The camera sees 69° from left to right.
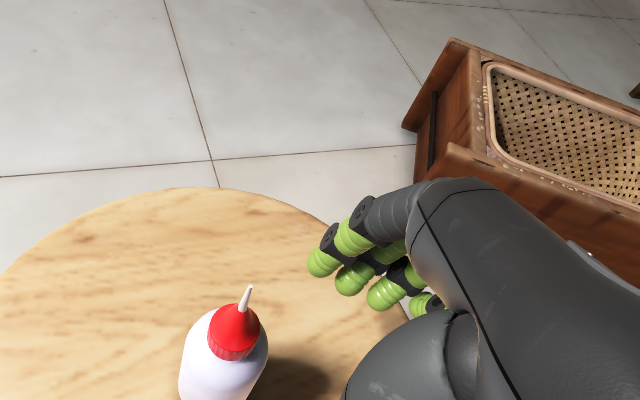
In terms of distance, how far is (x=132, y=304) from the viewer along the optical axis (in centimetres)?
26.2

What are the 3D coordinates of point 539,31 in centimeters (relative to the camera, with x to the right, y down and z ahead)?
(64.7, -49.7, 138.0)

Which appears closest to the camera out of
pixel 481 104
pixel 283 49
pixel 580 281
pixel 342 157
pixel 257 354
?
pixel 580 281

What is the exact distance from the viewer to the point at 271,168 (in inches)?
29.67

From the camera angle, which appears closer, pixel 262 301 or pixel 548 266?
pixel 548 266

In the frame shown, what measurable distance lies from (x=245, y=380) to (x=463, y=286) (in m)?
0.128

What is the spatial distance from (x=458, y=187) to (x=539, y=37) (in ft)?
4.726

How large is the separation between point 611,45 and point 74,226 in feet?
5.501

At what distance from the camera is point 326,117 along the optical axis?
86.9cm

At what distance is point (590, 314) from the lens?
0.250ft

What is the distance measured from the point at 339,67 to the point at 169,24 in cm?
34.5

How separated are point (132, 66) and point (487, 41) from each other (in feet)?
2.970

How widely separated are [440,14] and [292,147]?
2.374ft

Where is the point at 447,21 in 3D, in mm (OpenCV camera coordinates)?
(340, -476, 1248)

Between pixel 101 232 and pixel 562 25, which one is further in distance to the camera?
pixel 562 25

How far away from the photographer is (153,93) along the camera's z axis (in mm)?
779

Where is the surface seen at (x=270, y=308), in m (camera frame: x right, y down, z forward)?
(-0.030, 0.066, 0.284)

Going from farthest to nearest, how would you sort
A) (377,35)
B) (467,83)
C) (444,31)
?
(444,31)
(377,35)
(467,83)

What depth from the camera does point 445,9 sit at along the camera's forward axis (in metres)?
1.289

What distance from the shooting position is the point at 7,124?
0.662 metres

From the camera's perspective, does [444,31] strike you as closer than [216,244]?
No

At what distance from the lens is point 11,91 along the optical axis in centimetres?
69.8

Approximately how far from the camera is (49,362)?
0.232 meters
